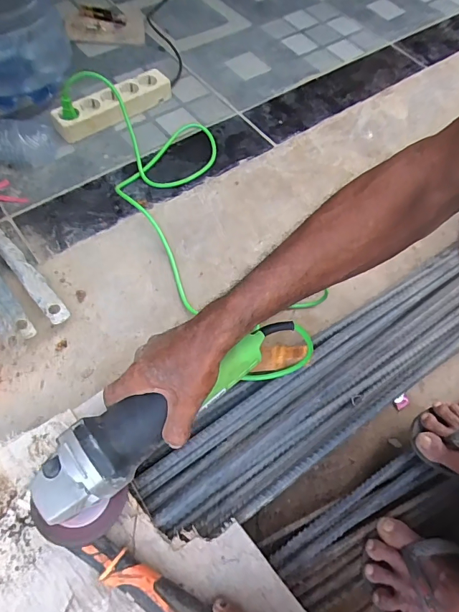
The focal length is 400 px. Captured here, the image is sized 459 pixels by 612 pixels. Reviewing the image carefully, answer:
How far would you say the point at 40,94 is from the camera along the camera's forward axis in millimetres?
732

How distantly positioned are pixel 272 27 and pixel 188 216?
70.3cm

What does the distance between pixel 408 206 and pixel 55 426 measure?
442mm

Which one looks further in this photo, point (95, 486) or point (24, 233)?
point (24, 233)

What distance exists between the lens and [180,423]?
36.9 centimetres

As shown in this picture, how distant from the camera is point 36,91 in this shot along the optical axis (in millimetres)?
724

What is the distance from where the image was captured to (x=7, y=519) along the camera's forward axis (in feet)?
1.414

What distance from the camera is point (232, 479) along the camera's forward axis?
0.512m

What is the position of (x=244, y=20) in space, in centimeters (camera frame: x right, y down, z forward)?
(3.9, -73.0, 102.1)

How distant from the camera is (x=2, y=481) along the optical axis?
1.465 ft

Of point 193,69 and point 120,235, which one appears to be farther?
point 193,69

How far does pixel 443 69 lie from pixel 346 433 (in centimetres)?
105.3

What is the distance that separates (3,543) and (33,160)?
596 millimetres

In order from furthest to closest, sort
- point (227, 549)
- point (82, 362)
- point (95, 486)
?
point (82, 362)
point (227, 549)
point (95, 486)

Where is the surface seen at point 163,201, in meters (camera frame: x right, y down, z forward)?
(-0.118, -0.187, 0.712)

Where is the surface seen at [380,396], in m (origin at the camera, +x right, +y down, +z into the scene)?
(0.204, 0.123, 0.541)

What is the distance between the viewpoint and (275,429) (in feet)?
1.760

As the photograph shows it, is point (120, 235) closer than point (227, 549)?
No

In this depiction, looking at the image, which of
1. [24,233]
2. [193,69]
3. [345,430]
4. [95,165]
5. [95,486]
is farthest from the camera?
[193,69]

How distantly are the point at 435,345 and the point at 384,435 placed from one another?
0.162 meters

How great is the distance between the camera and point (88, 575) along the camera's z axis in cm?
41.2

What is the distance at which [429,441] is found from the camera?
21.76 inches

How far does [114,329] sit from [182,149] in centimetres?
39.4
